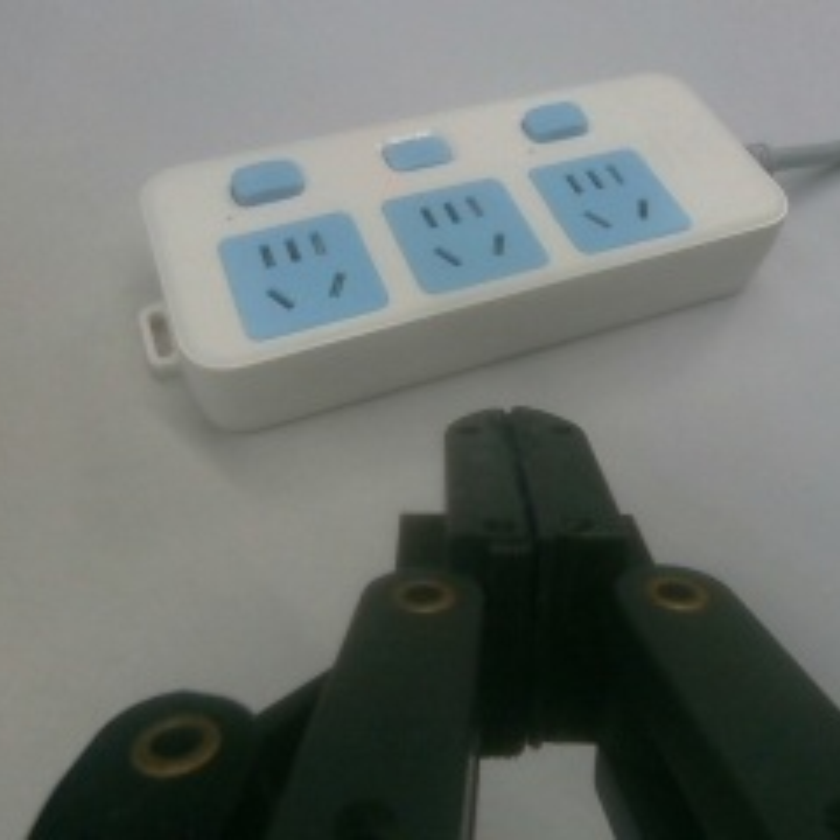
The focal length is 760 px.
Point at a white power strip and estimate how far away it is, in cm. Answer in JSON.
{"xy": [397, 253], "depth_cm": 18.8}
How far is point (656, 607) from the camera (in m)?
0.07
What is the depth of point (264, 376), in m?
0.17
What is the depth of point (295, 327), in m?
0.17
